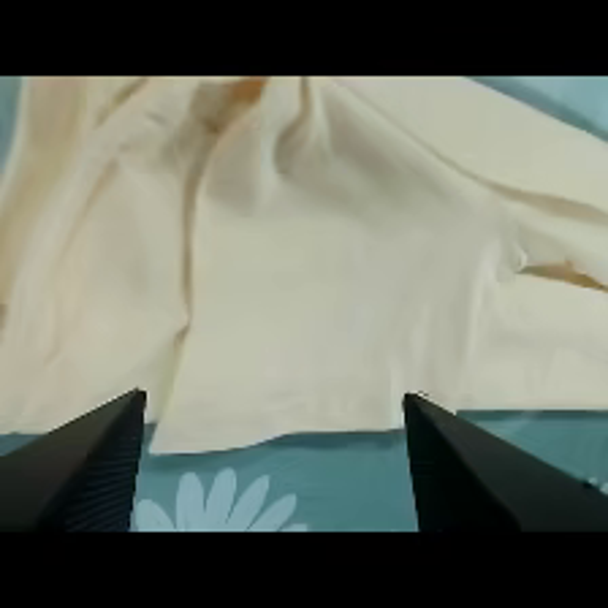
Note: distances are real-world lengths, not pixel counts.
1. Can you measure point (392, 340) to point (226, 495)? Tell me briefly.
The straight-line distance between point (392, 340) and point (226, 495) is 0.113 meters.
2. What is the direct line distance between point (375, 164) and point (544, 139)? Use a full sentence.
The vector from point (375, 164) to point (544, 139) has a length of 0.121 meters.
3. Find the distance between point (275, 351) and point (441, 147). Use a full sentence.
The segment joining point (275, 351) and point (441, 147) has a length of 0.133 meters.
4. Which is the far one, point (544, 139) or point (375, 164)? Use a full sentence.
Given point (544, 139) and point (375, 164), the farther one from the lens is point (544, 139).
